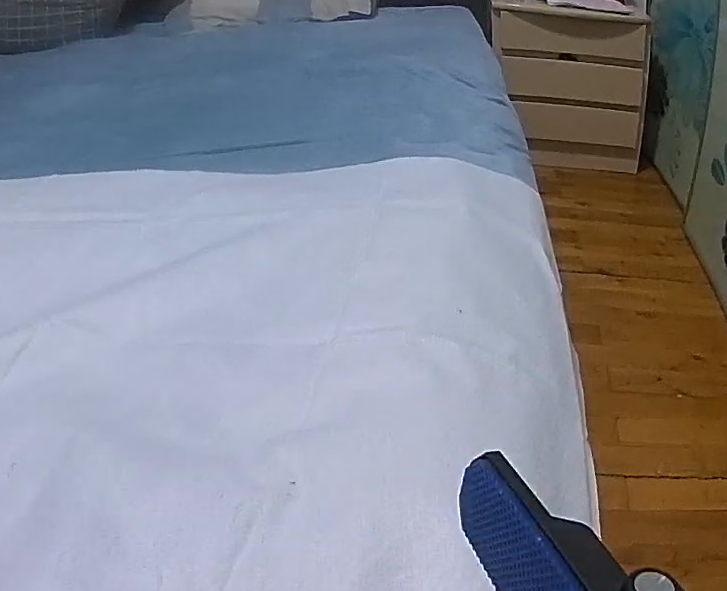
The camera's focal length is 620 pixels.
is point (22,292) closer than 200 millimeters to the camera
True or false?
False.
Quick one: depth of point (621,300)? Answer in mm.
Somewhere near 1341 millimeters.
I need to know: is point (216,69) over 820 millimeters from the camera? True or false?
True.
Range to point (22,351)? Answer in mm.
I'd say 415 millimeters.
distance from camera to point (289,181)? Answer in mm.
670 millimeters, roughly.
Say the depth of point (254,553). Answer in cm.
Close to 28.2 centimeters.
